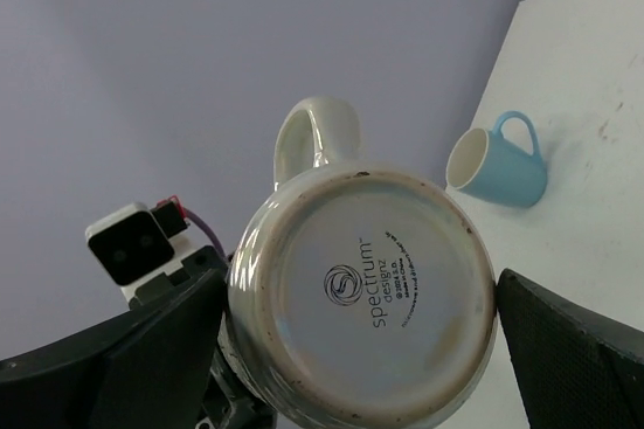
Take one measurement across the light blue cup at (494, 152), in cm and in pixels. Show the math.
Real size ≈ 11.2 cm
Edge pixels: (458, 141), (546, 170)
Apparent size = sqrt((546 - 458)^2 + (170 - 141)^2) = 93 px
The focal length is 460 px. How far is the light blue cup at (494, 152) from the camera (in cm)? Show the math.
Distance from the camera = focal length * real size / apparent size = 460 * 11.2 / 93 = 55.4 cm
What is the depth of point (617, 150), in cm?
48.3
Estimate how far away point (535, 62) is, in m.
0.675
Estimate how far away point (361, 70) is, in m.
0.771
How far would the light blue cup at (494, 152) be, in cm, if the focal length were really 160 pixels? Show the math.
Distance from the camera = focal length * real size / apparent size = 160 * 11.2 / 93 = 19.3 cm
